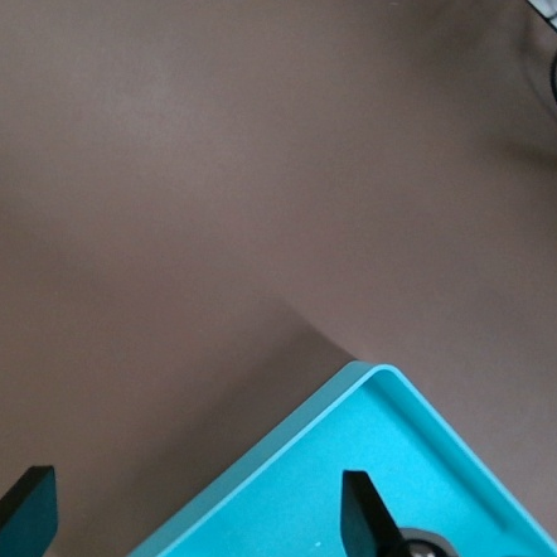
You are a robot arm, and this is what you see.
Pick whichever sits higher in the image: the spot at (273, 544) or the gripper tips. The gripper tips are higher in the image.
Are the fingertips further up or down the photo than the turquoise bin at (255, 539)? The fingertips are further up in the photo.
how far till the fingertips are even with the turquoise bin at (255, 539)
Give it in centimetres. 28.0 centimetres or so.
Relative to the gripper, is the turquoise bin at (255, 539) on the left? No
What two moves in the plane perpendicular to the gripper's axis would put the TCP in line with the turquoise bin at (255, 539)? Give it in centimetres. Move the gripper 3.3 centimetres right and 20.1 centimetres down.
